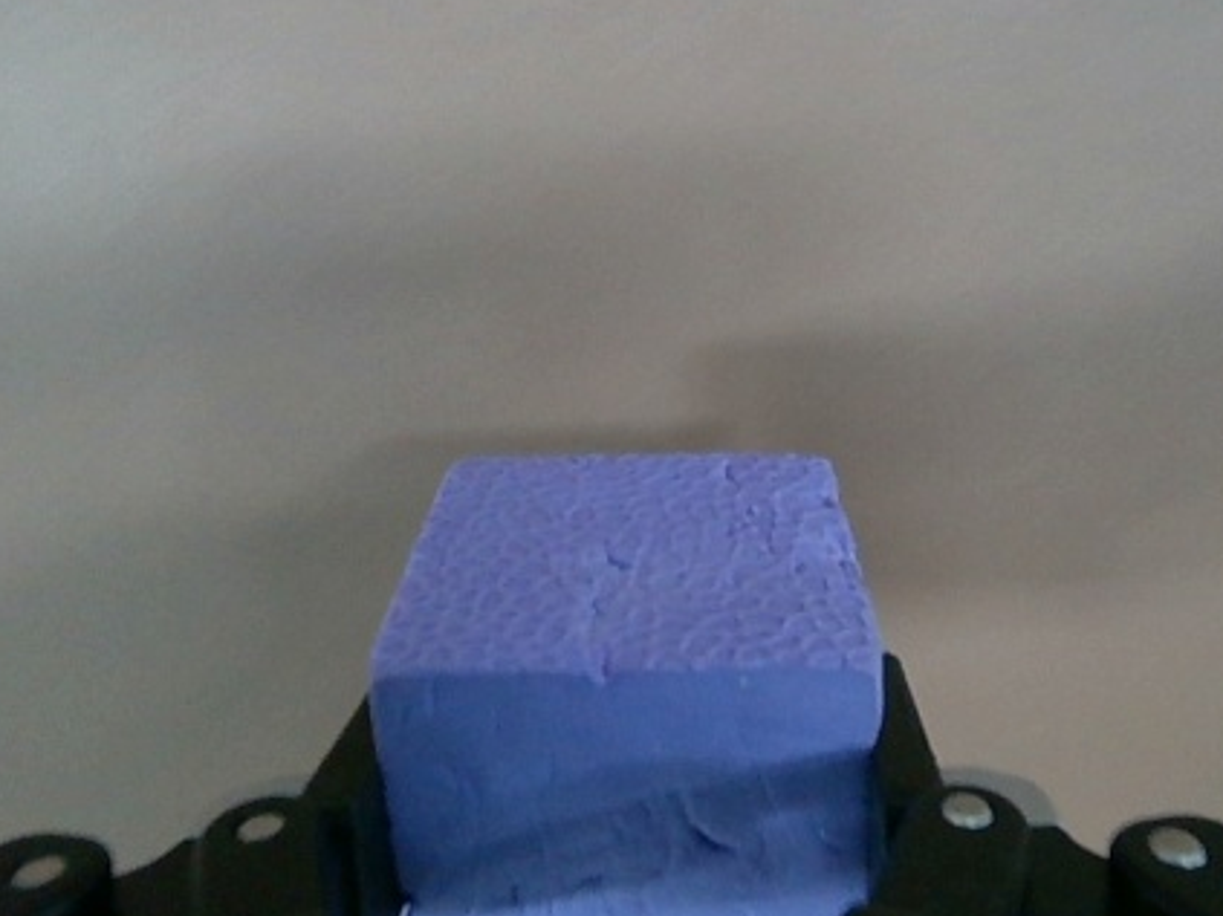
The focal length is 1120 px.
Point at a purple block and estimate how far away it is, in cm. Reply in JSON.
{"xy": [625, 666], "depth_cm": 12.5}
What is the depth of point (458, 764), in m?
0.125
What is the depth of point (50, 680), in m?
0.257
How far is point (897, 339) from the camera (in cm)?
23.1
